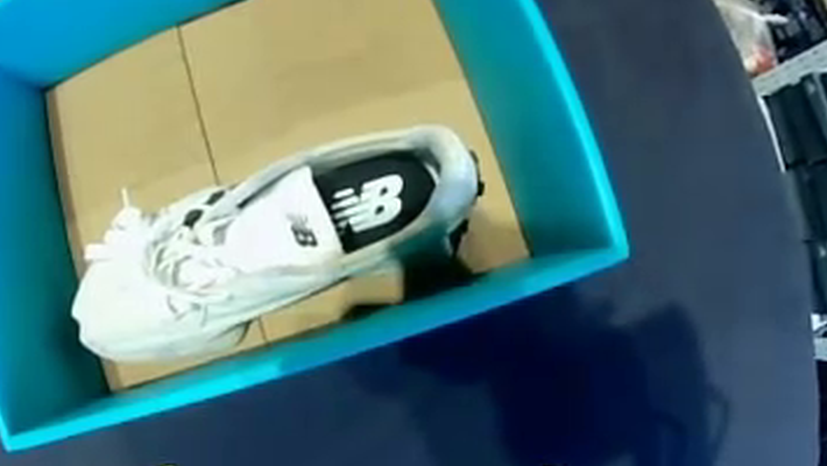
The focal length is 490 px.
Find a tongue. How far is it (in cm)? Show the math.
Location: (285, 227)
Edges: (260, 195), (292, 267)
Apparent size = sqrt((292 - 260)^2 + (267 - 195)^2) = 79 px
True size: about 4.5 cm
Distance = focal length * true size / apparent size = 490 * 4.5 / 79 = 27.9 cm
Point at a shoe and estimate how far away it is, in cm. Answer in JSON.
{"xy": [175, 280], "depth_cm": 27.3}
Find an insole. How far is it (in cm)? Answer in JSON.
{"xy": [371, 194], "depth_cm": 31.3}
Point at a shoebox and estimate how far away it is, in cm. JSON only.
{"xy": [243, 52], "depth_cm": 35.5}
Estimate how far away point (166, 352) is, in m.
0.317
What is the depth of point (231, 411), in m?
0.368
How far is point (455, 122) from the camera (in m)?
0.355
